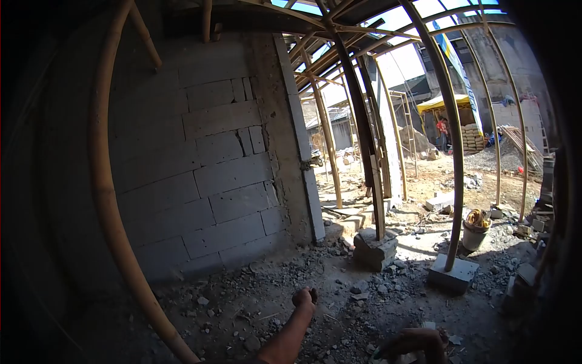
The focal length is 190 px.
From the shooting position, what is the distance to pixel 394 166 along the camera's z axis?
1.927 m

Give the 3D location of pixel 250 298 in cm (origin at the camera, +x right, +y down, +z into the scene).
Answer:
(-22.5, 73.5, 110.3)

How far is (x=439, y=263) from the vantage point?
0.795m

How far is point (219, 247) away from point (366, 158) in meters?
1.177

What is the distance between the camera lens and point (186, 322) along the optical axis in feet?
2.768

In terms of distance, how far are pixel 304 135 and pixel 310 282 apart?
3.525ft

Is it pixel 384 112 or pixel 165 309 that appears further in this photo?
pixel 384 112

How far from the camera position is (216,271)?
4.075 ft

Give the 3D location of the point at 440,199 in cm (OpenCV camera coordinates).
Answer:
(194.8, 11.2, 168.7)

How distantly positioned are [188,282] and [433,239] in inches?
81.89

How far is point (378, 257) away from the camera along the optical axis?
109.1 centimetres

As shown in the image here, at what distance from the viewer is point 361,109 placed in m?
1.022

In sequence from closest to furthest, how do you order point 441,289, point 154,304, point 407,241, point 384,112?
point 154,304 < point 441,289 < point 407,241 < point 384,112

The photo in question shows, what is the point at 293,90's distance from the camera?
129.5 centimetres

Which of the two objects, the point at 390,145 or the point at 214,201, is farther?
the point at 390,145

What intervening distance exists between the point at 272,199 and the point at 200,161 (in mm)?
579

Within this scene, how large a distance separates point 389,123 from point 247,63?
171.2 centimetres

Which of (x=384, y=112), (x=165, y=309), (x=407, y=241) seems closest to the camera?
(x=165, y=309)

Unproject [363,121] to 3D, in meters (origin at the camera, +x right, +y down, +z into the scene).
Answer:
(0.505, -0.431, 1.033)

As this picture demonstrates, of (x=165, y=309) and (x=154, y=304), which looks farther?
(x=165, y=309)

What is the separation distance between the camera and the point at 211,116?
1.149m

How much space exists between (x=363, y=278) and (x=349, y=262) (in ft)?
0.765

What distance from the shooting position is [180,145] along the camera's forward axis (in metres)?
1.078
